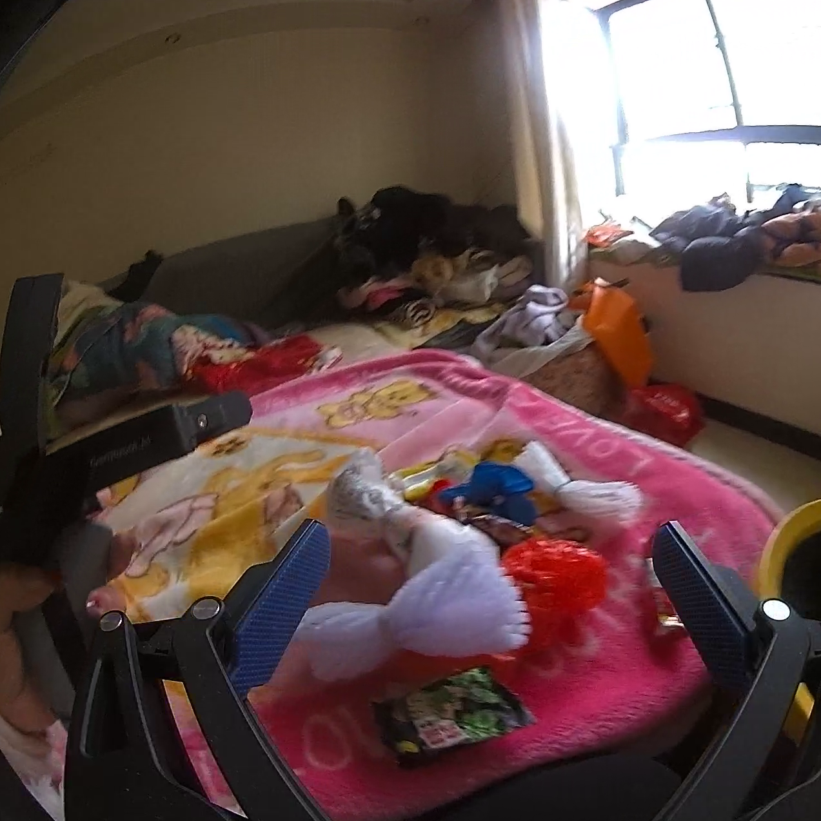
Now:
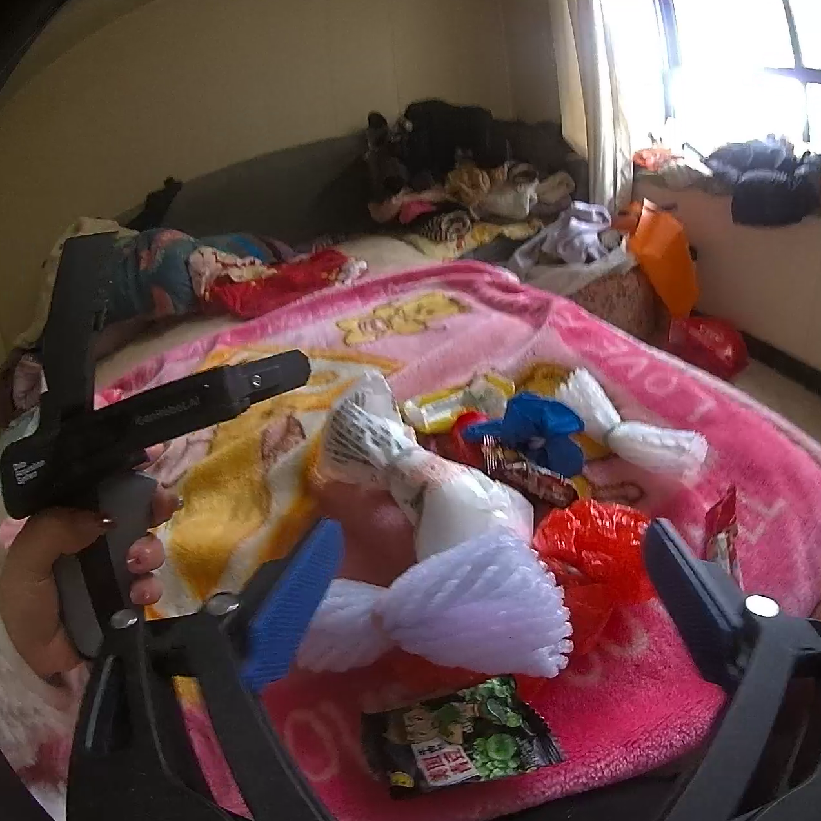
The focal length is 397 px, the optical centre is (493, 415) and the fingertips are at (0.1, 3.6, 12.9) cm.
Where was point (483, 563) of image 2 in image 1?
[461, 569]
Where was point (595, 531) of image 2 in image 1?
[545, 556]
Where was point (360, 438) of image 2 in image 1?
[359, 498]
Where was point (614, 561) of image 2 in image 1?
[561, 576]
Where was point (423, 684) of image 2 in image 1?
[419, 678]
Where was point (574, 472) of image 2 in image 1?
[530, 522]
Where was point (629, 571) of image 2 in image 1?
[574, 584]
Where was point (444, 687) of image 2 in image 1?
[436, 675]
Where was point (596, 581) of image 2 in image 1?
[547, 590]
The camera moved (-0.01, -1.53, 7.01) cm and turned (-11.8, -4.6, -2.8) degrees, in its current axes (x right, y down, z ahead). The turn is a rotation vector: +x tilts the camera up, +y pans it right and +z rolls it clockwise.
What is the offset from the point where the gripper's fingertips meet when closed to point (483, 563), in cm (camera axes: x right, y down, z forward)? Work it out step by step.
Match in image 1: (461, 569)
Lens distortion: small
Corrected for the turn = (461, 569) rotated by (11.8, 4.6, 2.8) degrees = (489, 479)
Disparity in y = 479 − 563 = -84 px
Pixels from centre = 479 − 415 = 64 px
Depth = (focal length × move down − pixels from centre × move ahead) / disparity = (397 × (-1.53) − 64 × 7.01) / (-84) = (-607.41 − 448.64) / (-84) = -1056.05 / (-84) = 12.6 cm
Right of the camera ≈ -0.3 cm
Down from the camera ≈ 4.9 cm
From the fingertips = (right, down, depth) − fingertips = (-0.3, 4.9, 12.6) − (0.1, 3.6, 12.9) = (-0.4, 1.3, -0.3) cm
Would closing now pinch that exact spot? maybe
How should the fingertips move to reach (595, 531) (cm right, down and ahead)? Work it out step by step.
Match in image 1: (545, 556)
Lens distortion: small
Corrected for the turn = (545, 556) rotated by (11.8, 4.6, 2.8) degrees = (570, 473)
Disparity in y = 473 − 531 = -58 px
Pixels from centre = 473 − 415 = 58 px
Depth = (focal length × move down − pixels from centre × move ahead) / disparity = (397 × (-1.53) − 58 × 7.01) / (-58) = (-607.41 − 406.58) / (-58) = -1013.99 / (-58) = 17.5 cm
Right of the camera ≈ 4.7 cm
Down from the camera ≈ 5.3 cm
From the fingertips = (right, down, depth) − fingertips = (4.7, 5.3, 17.5) − (0.1, 3.6, 12.9) = (4.6, 1.7, 4.6) cm
Would closing now pinch that exact spot? no
